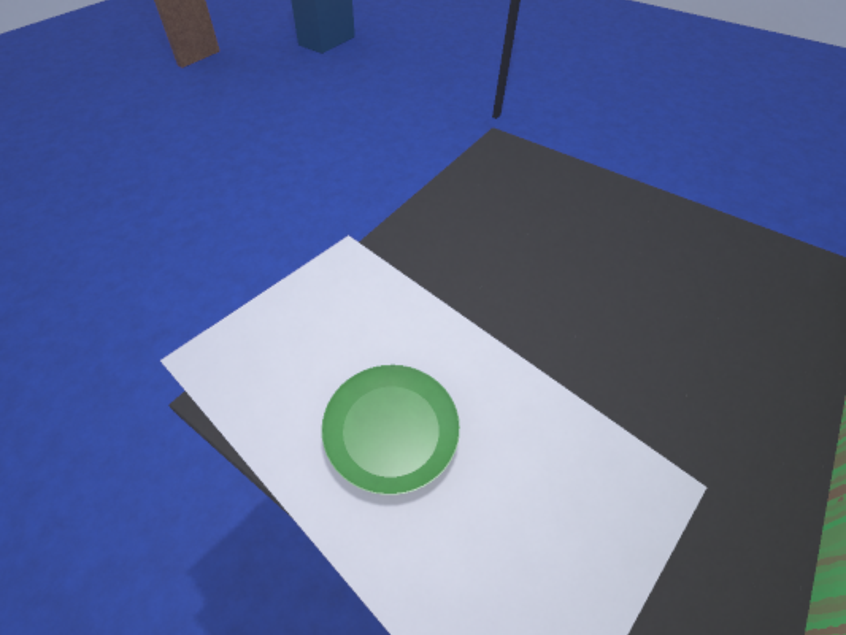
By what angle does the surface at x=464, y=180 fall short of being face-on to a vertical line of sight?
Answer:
0 deg.
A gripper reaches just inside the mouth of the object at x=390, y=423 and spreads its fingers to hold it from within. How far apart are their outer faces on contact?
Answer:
18.8 cm.
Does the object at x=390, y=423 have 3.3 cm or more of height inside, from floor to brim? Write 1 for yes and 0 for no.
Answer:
0
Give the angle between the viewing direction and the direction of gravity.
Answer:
38 deg.
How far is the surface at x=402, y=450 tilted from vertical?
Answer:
90 deg.
